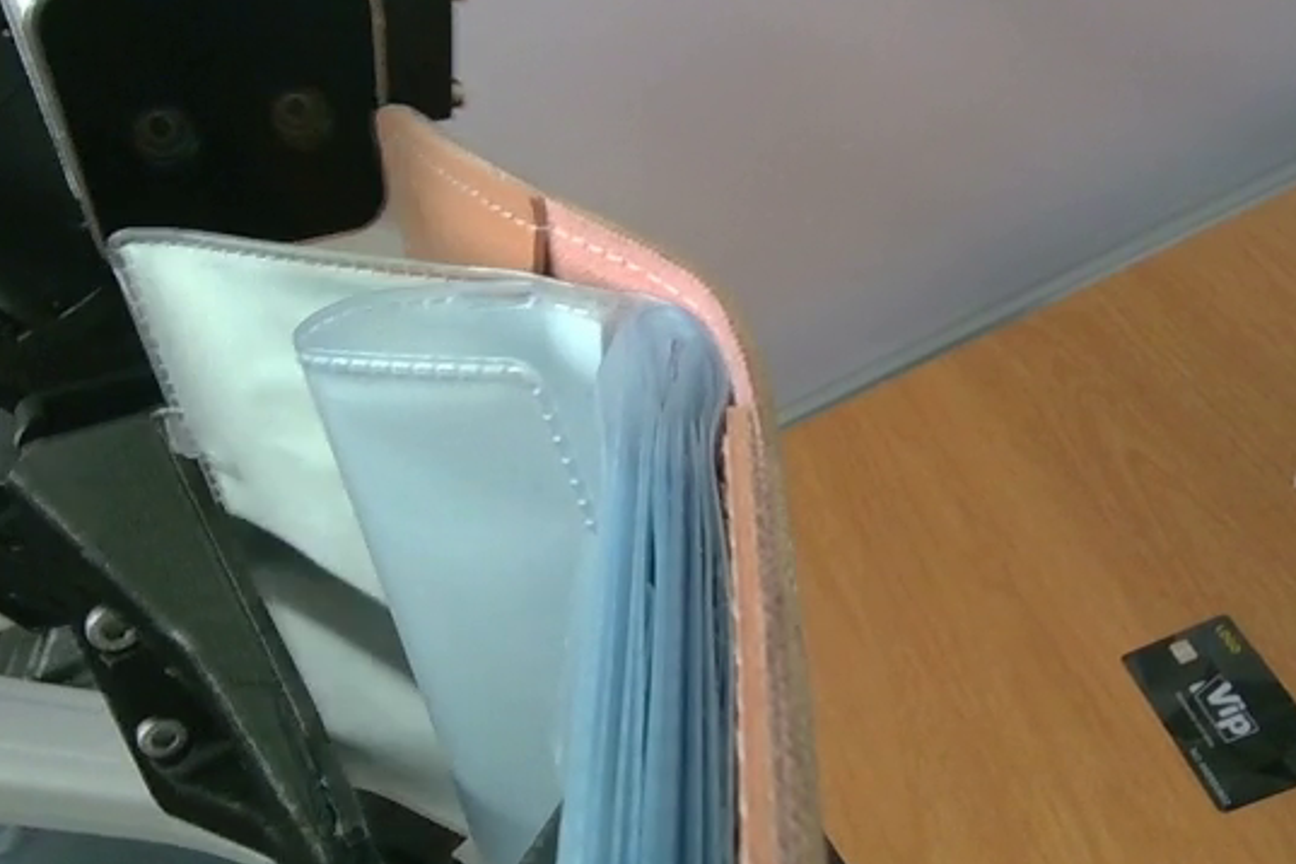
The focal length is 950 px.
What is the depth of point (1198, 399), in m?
0.534
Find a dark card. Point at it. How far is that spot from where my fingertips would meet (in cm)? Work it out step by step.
Where the fingertips would meet: at (679, 829), depth: about 9.5 cm
Dark card: at (1229, 715), depth: about 42.3 cm
Ahead = object depth - fingertip depth = 42.3 - 9.5 = 32.8 cm
Right of the fingertips: about 24.9 cm
Down from the fingertips: about 6.6 cm
Distance = sqrt(ahead^2 + right^2 + down^2) = sqrt(32.8^2 + 24.9^2 + 6.6^2) = 41.7 cm
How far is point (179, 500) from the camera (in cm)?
13.5
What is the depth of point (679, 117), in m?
0.572
